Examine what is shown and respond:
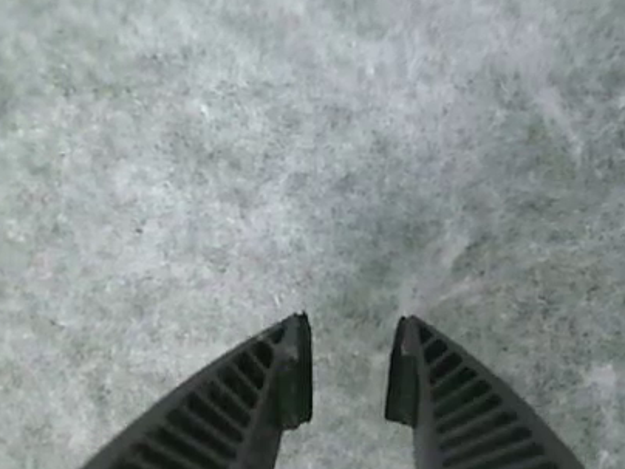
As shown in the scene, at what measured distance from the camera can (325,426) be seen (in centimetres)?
15.0

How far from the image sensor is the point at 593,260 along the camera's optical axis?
149mm

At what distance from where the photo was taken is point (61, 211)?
15.9 cm

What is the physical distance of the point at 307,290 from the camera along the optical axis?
15.4 centimetres

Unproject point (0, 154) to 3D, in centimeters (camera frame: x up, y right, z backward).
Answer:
(1.8, -6.9, -16.1)

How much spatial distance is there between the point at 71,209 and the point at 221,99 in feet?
0.135

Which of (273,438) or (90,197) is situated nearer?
(273,438)

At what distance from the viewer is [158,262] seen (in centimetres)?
15.7

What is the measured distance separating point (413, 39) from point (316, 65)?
0.075 ft

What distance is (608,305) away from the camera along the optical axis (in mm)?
148

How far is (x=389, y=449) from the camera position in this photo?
149mm

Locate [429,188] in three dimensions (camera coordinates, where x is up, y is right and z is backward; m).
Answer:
(0.010, 0.026, -0.153)

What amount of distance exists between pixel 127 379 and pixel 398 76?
0.089 meters

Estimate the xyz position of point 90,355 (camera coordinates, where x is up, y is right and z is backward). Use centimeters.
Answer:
(-2.6, -4.8, -15.6)

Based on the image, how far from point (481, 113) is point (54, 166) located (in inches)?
3.77

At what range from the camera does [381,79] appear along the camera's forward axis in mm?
156

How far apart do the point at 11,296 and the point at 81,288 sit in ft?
0.049

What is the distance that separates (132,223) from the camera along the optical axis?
15.8 cm

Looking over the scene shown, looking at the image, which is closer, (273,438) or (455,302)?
(273,438)

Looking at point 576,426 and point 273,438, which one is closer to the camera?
point 273,438

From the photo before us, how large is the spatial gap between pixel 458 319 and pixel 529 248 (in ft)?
0.073
